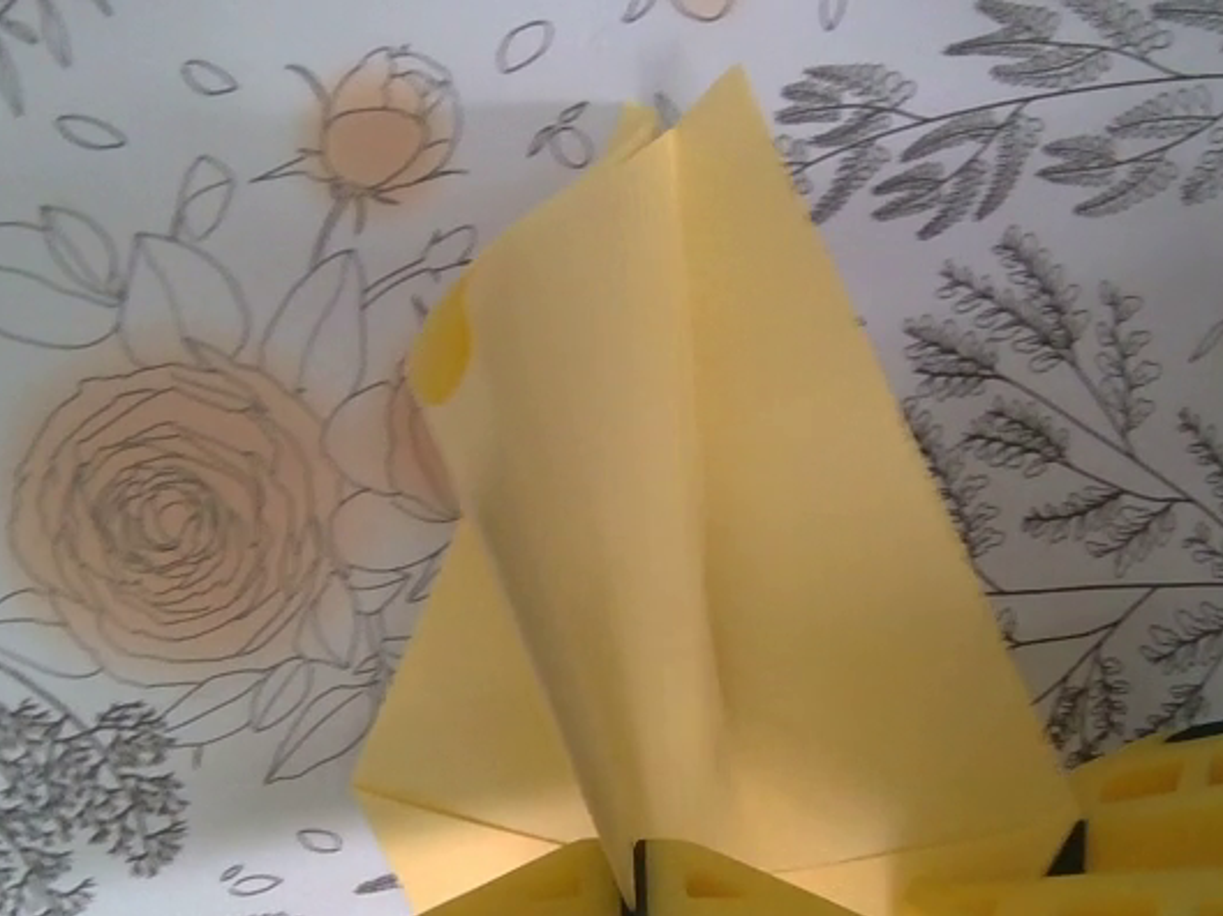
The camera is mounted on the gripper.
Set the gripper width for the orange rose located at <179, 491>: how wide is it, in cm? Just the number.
4.0
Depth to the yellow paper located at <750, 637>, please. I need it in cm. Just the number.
13.1
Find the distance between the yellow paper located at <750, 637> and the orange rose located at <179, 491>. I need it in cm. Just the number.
8.0
